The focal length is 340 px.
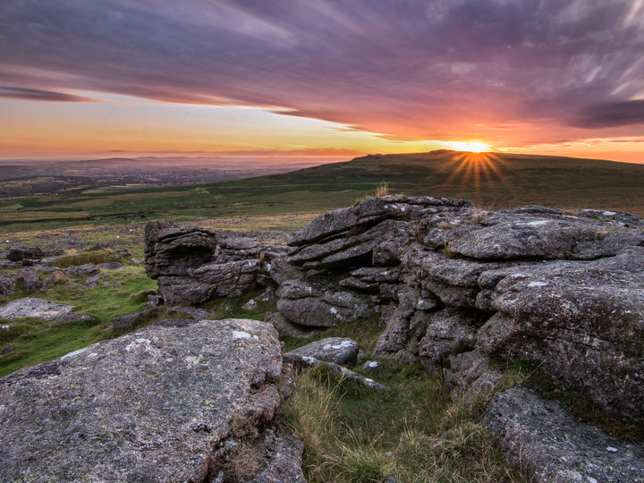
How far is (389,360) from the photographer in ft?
39.0

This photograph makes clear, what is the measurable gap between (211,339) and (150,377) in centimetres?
152

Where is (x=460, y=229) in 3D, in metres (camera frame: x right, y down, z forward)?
(5.47, -0.48, 13.38)

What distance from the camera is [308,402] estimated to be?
721 centimetres

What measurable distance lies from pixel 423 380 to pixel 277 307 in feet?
36.0

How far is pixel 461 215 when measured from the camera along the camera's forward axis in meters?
15.3

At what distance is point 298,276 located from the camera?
21.0m

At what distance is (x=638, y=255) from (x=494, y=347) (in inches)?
199

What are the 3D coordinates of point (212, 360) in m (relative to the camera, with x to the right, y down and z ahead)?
(-2.20, 2.39, 6.77)

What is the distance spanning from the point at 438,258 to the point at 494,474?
7373 millimetres

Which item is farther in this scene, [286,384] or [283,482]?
[286,384]

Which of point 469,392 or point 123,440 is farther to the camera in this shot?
point 469,392

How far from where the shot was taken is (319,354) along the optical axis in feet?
39.3

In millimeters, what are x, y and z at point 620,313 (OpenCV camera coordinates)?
(5498, 1327, 6227)

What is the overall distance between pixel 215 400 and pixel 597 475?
6049mm

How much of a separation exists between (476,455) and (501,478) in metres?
0.69

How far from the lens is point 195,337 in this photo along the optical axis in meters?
7.50

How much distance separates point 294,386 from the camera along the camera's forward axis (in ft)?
24.7

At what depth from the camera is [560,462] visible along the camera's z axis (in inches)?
208

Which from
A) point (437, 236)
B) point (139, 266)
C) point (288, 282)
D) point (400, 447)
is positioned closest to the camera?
point (400, 447)

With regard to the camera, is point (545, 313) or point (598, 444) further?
point (545, 313)

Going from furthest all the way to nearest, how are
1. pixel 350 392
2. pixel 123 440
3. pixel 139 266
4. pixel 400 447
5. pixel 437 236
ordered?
pixel 139 266 > pixel 437 236 > pixel 350 392 > pixel 400 447 > pixel 123 440

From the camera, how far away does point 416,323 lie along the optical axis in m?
12.1
